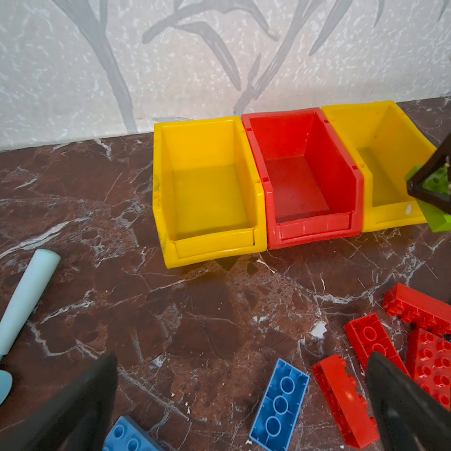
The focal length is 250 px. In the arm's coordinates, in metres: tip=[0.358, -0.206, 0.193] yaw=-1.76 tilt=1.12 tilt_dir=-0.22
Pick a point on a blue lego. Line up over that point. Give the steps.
Blue lego: at (280, 402)
Spot straight below the gripper: (231, 404)
Gap right in the image ≈ 0.044 m
Gap up in the image ≈ 0.000 m
Image right, in the arm's axes = (cos(yaw), sin(yaw)) = (cos(-1.76), sin(-1.76)) = (-0.188, -0.982)
Image up, in the arm's axes = (-sin(yaw), cos(yaw)) = (0.982, -0.188)
Move = gap right × image right + gap up × image up = 0.044 × (-0.188, -0.982) + 0.000 × (0.982, -0.188) = (-0.008, -0.043) m
Target = tip + move = (0.358, -0.206) + (-0.008, -0.043) = (0.350, -0.249) m
Distance to move = √((-0.008)² + (-0.043)²) = 0.044 m
Lined up before the move (within 0.02 m)? 0.044 ≥ 0.02, so no
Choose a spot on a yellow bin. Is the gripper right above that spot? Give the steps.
Yellow bin: at (210, 191)
Spot straight below the gripper: (231, 404)
Gap right in the image ≈ -0.036 m
Gap up in the image ≈ 0.248 m
Image right, in the arm's axes = (cos(yaw), sin(yaw)) = (cos(-1.76), sin(-1.76)) = (-0.188, -0.982)
Image up, in the arm's axes = (-sin(yaw), cos(yaw)) = (0.982, -0.188)
Move = gap right × image right + gap up × image up = -0.036 × (-0.188, -0.982) + 0.248 × (0.982, -0.188) = (0.250, -0.011) m
Target = tip + move = (0.358, -0.206) + (0.250, -0.011) = (0.608, -0.217) m
Distance to move = √(0.250² + (-0.011)²) = 0.250 m
Lined up (within 0.02 m)? 0.250 ≥ 0.02, so no
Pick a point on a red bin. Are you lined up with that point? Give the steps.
Red bin: at (303, 175)
Spot straight below the gripper: (231, 404)
Gap right in the image ≈ 0.108 m
Gap up in the image ≈ 0.280 m
Image right, in the arm's axes = (cos(yaw), sin(yaw)) = (cos(-1.76), sin(-1.76)) = (-0.188, -0.982)
Image up, in the arm's axes = (-sin(yaw), cos(yaw)) = (0.982, -0.188)
Move = gap right × image right + gap up × image up = 0.108 × (-0.188, -0.982) + 0.280 × (0.982, -0.188) = (0.255, -0.159) m
Target = tip + move = (0.358, -0.206) + (0.255, -0.159) = (0.613, -0.365) m
Distance to move = √(0.255² + (-0.159)²) = 0.301 m
Lined up (within 0.02 m)? 0.301 ≥ 0.02, so no
